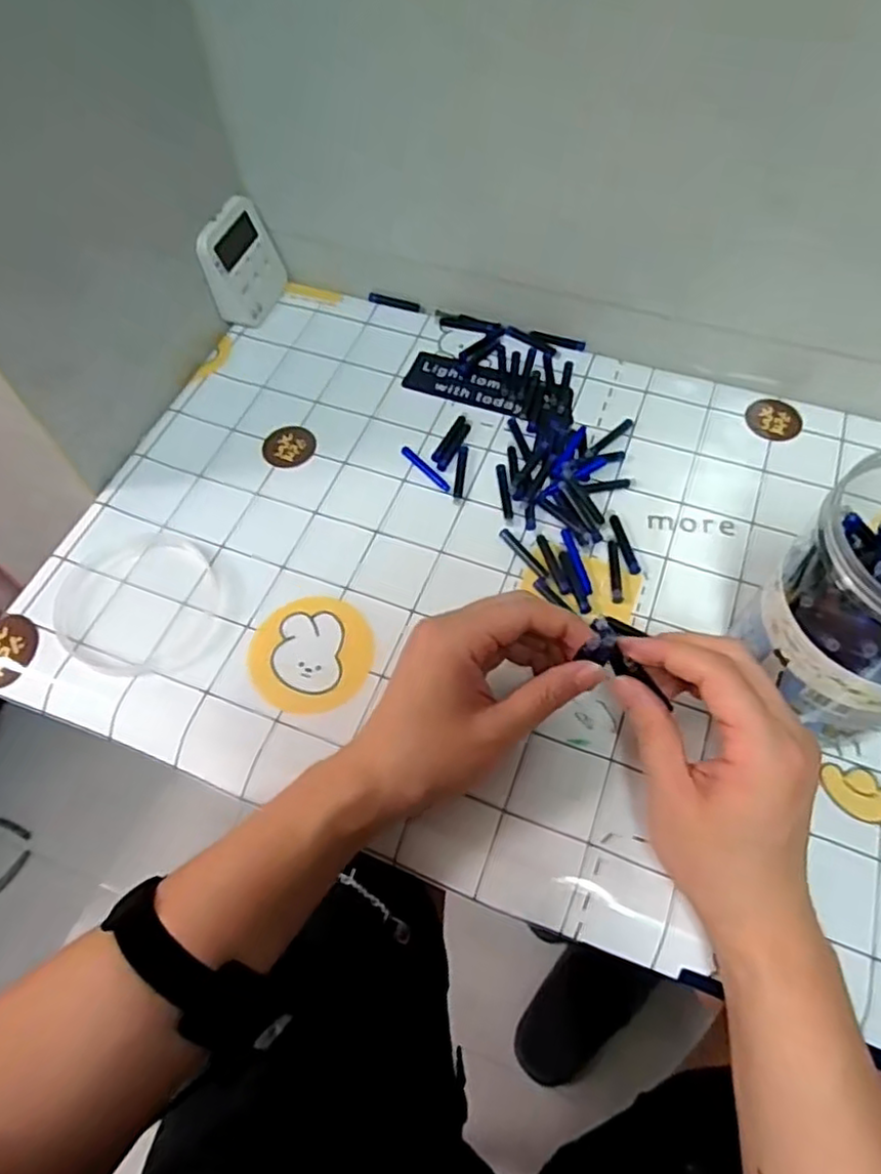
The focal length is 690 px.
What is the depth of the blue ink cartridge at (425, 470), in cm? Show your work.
Edges: (401, 448), (450, 491)
True size ~ 4.8 cm
Size in pixels = sqrt((450 - 401)**2 + (491 - 448)**2) = 65 px
Distance = focal length * true size / size in pixels = 690 * 4.8 / 65 = 51.0 cm
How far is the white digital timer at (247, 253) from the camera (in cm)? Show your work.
Edges: (216, 215), (263, 321)
True size ~ 9.7 cm
Size in pixels = sqrt((263 - 216)**2 + (321 - 215)**2) = 116 px
Distance = focal length * true size / size in pixels = 690 * 9.7 / 116 = 57.7 cm
